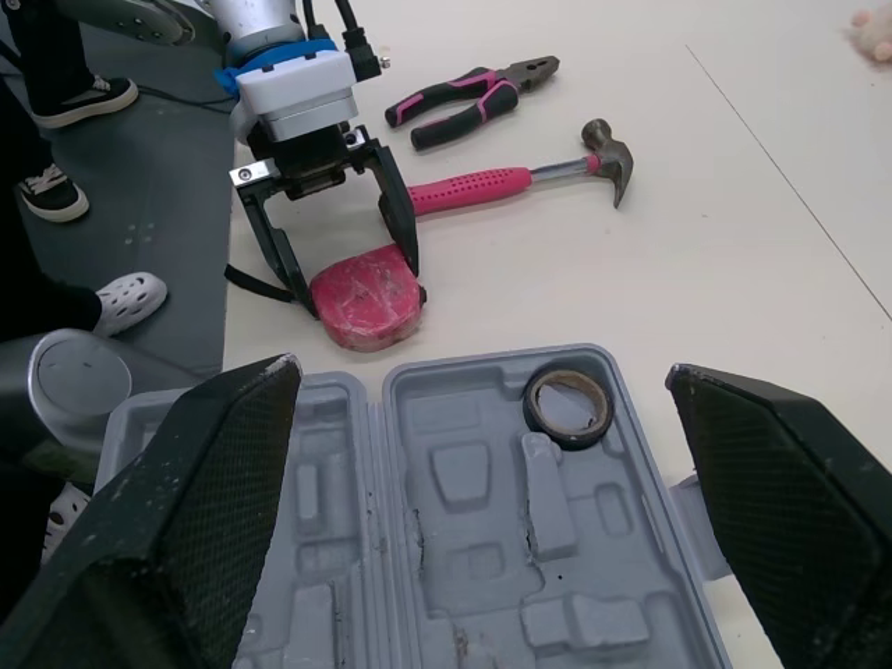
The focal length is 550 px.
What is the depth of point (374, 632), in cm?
20.7
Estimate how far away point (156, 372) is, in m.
0.385
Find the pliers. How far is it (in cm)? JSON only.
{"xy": [499, 87], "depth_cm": 41.0}
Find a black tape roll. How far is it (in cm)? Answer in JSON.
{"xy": [552, 375], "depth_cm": 27.8}
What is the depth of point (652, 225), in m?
0.357
